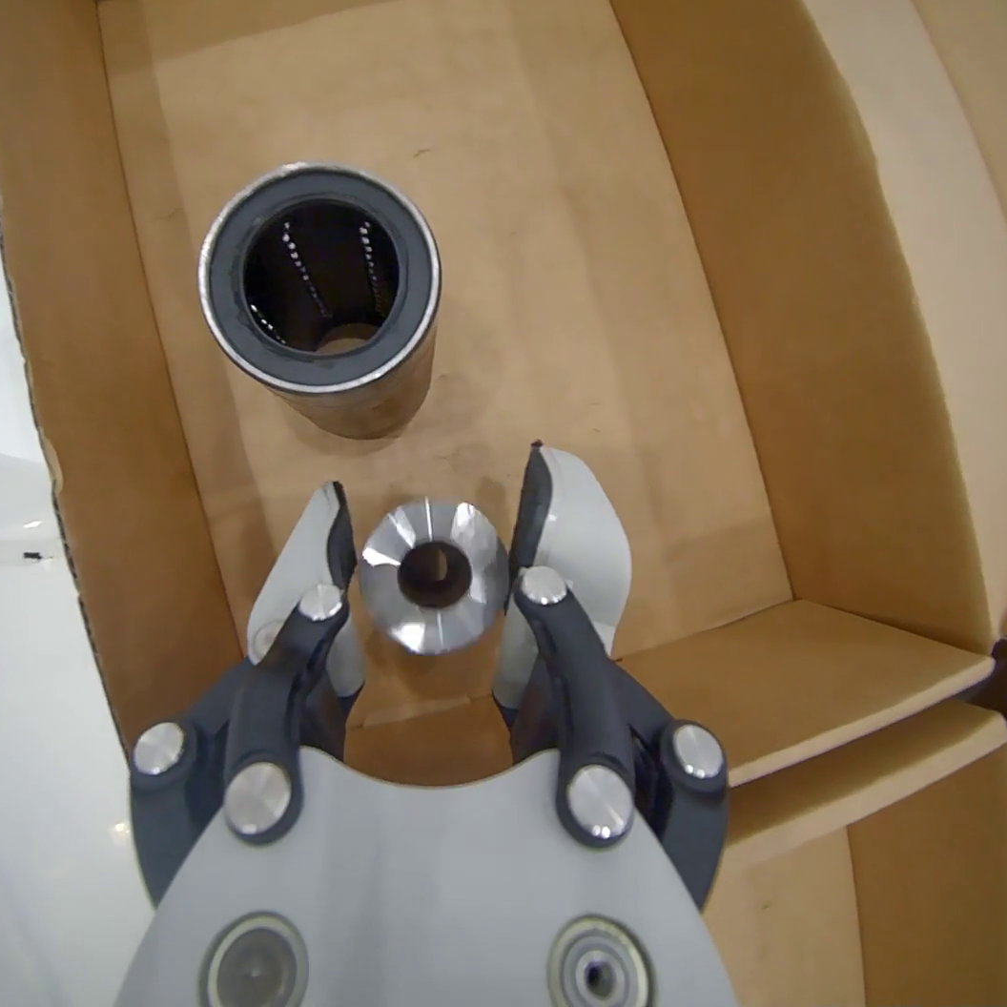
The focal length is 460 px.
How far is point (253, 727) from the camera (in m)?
0.066
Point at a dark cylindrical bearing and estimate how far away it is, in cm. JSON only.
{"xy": [318, 267], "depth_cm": 11.9}
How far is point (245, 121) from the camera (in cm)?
16.2
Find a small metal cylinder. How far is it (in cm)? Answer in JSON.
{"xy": [433, 571], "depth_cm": 11.2}
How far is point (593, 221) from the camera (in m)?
0.166
